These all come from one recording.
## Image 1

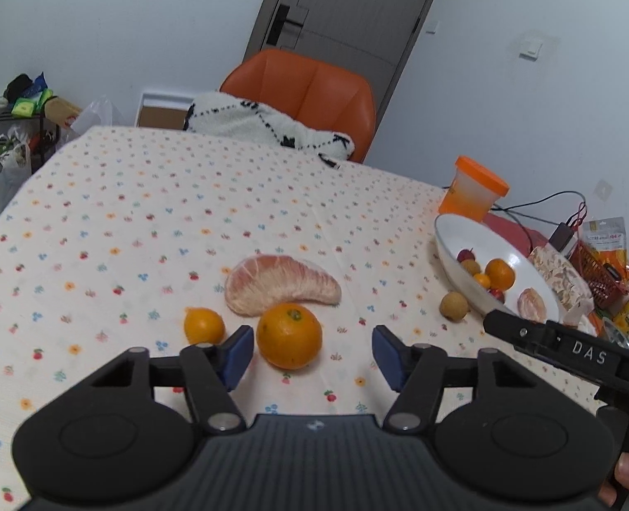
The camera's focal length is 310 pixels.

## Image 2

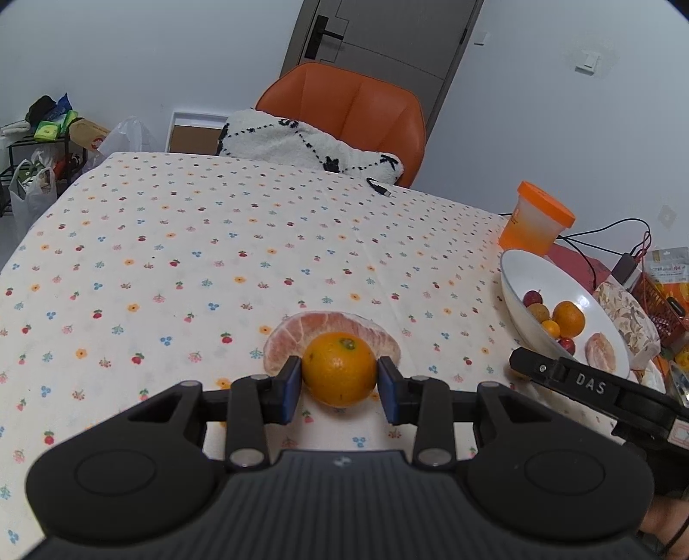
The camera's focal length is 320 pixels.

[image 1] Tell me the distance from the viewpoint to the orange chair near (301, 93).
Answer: 83.9 cm
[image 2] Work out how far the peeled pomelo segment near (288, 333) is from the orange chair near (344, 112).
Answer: 80.7 cm
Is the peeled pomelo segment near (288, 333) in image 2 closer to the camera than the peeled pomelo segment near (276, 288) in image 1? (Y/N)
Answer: Y
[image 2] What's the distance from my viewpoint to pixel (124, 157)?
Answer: 31.7 cm
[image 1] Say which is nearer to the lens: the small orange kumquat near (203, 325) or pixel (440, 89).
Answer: The small orange kumquat near (203, 325)
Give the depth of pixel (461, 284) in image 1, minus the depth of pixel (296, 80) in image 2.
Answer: -45.1 cm
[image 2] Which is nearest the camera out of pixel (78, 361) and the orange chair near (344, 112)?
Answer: Pixel (78, 361)
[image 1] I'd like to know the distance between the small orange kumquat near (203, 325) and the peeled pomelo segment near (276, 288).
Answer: 6.2 cm
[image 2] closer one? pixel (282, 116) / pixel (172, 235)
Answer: Pixel (172, 235)
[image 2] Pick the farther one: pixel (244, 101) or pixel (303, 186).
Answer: Pixel (244, 101)
